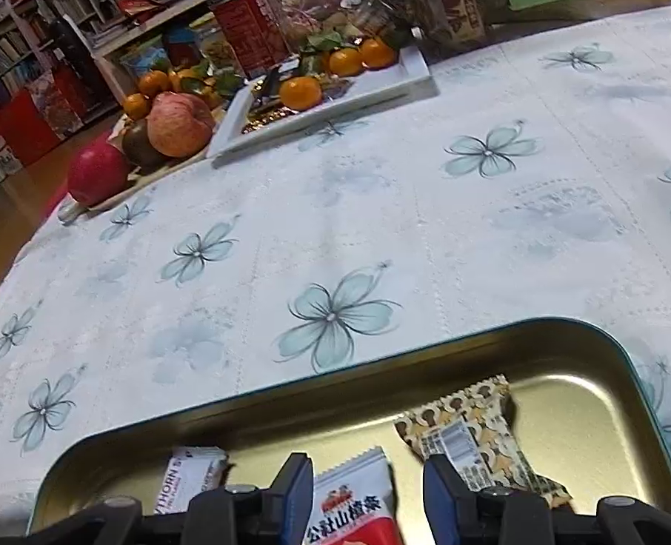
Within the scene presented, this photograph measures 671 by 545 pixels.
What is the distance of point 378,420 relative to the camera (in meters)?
0.254

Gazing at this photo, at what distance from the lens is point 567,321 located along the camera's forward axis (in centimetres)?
21.5

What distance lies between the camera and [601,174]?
0.331 meters

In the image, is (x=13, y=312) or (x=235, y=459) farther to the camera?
(x=13, y=312)

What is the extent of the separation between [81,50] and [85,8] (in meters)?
0.255

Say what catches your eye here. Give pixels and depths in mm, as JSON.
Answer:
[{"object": "tin", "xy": [552, 407], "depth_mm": 222}]

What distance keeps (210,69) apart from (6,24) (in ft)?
8.765

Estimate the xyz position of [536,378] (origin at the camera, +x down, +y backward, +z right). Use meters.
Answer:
(0.047, -0.234, 0.090)

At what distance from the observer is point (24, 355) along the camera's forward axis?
468 mm

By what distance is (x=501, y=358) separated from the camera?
0.775 feet

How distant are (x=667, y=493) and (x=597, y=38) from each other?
19.68 inches

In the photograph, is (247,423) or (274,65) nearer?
(247,423)

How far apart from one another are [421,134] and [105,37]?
98.47 inches

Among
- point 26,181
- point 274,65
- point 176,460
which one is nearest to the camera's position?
point 176,460

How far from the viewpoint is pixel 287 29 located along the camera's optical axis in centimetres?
74.2

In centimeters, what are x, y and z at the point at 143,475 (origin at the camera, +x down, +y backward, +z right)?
(11.2, -28.5, -11.0)

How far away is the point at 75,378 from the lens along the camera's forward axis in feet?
1.321

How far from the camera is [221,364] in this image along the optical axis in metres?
0.342
